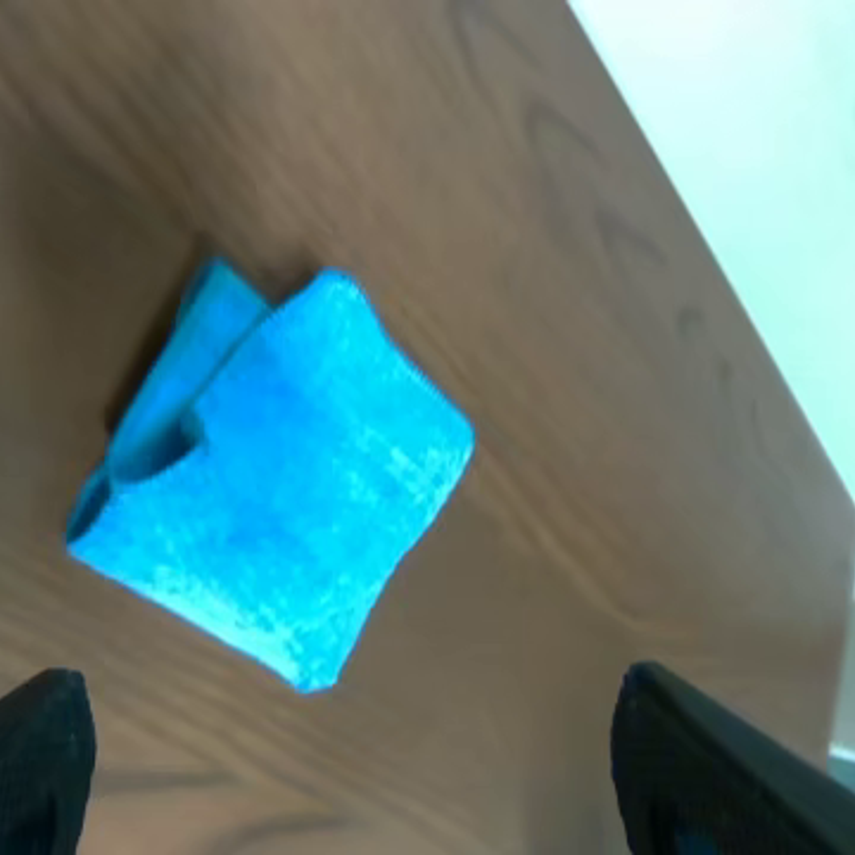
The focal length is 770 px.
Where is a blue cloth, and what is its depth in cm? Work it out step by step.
Position in the image: (288, 454)
Endpoints: (186, 617), (369, 309)
Size in the image = √((369 - 186)² + (617 - 309)²) = 358 px
True size ≈ 14.5 cm
Depth = focal length · true size / size in the image = 770 · 14.5 / 358 = 31.2 cm
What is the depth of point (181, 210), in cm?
32.2
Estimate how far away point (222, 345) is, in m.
0.29
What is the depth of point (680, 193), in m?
0.64
